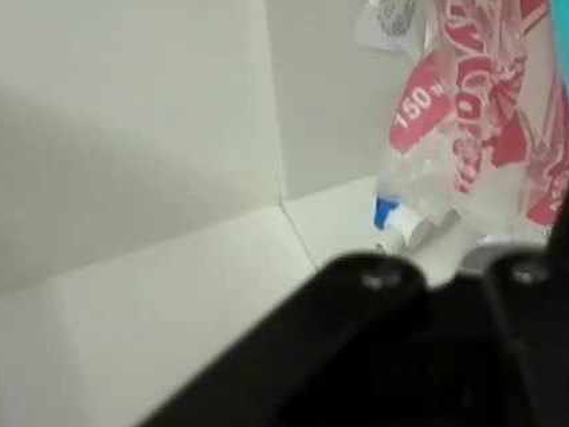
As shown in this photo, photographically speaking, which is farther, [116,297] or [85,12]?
[116,297]

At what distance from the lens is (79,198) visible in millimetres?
811

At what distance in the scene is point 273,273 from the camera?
0.821 m

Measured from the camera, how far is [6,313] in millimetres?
807

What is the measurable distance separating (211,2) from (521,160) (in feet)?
0.983

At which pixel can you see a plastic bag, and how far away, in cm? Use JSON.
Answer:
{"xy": [481, 38], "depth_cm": 51.4}

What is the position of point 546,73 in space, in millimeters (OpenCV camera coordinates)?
(146, -78, 532)

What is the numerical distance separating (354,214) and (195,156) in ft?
0.480

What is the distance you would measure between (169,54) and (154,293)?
0.630ft

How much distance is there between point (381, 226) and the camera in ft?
2.570

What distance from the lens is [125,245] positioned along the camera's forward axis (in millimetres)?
856

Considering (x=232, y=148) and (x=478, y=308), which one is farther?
(x=232, y=148)

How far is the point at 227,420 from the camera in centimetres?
9.9

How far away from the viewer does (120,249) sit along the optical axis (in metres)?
0.851

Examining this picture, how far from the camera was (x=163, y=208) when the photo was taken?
85.2cm

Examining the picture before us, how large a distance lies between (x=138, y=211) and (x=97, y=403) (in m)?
0.170

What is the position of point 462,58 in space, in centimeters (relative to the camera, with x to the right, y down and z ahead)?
(9.6, -8.4, 52.0)
